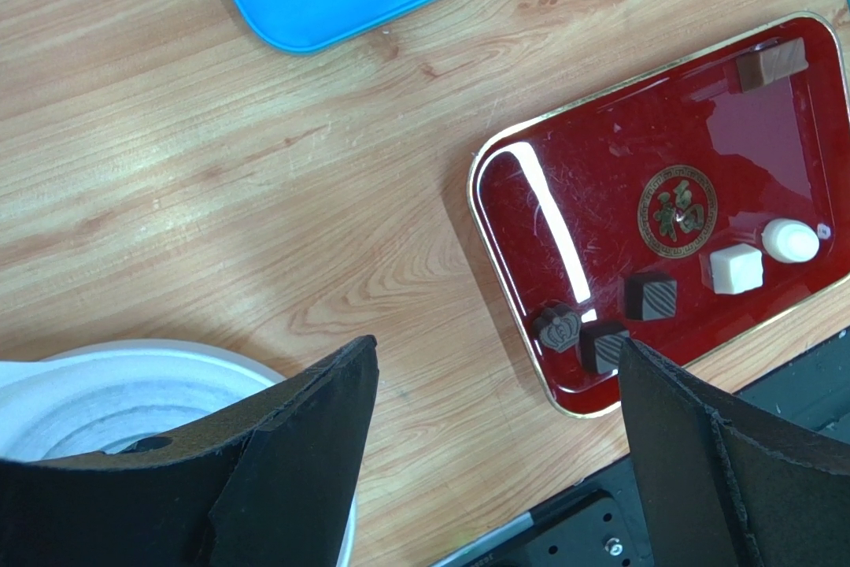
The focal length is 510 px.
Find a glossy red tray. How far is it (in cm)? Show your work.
Location: (672, 128)
Endpoints: (634, 78), (738, 336)
Span in pixels = sqrt((738 - 634)**2 + (336 - 78)**2) = 278 px
True span ~ 17.3 cm
Distance from the camera = focal length * true span / span in pixels = 510 * 17.3 / 278 = 31.7 cm
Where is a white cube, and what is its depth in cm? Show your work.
Location: (735, 262)
Endpoints: (711, 272), (761, 266)
Span in pixels = sqrt((761 - 711)**2 + (272 - 266)**2) = 50 px
True span ~ 3.0 cm
Distance from the camera = focal length * true span / span in pixels = 510 * 3.0 / 50 = 30.6 cm
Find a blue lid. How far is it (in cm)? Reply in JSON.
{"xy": [298, 24], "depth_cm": 23.0}
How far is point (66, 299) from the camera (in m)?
0.228
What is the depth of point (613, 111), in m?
0.281
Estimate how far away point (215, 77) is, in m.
0.228
